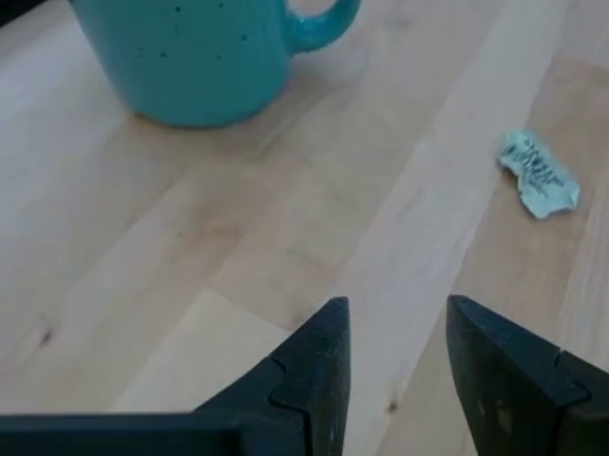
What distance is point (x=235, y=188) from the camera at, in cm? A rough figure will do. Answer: Approximately 23 centimeters.
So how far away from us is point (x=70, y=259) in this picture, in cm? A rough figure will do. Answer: Its depth is about 21 centimeters.
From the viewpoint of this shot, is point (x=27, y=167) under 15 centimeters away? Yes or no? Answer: no
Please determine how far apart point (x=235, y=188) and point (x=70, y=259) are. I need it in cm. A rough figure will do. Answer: approx 8 centimeters
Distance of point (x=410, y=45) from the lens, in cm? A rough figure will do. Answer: It's roughly 29 centimeters from the lens.
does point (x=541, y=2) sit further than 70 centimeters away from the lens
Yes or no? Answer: no
